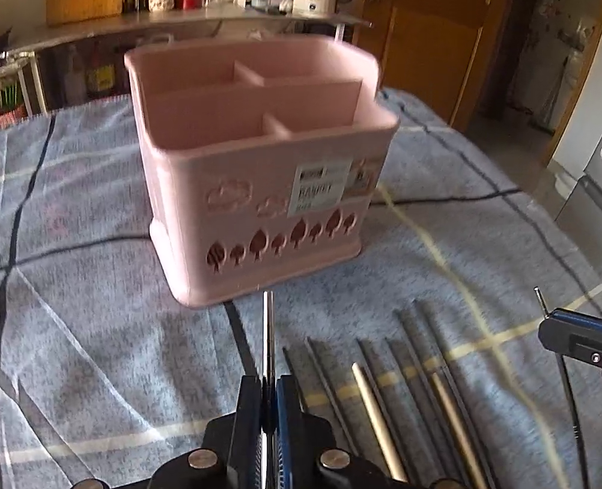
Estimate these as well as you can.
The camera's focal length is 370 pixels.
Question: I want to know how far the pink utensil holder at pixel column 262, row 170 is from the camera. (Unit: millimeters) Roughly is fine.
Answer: 188

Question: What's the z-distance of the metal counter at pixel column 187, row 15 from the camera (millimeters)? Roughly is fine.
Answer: 1013

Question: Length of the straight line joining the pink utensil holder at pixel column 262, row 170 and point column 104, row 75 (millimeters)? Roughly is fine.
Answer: 1401

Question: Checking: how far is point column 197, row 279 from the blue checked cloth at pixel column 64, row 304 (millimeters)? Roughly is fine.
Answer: 97

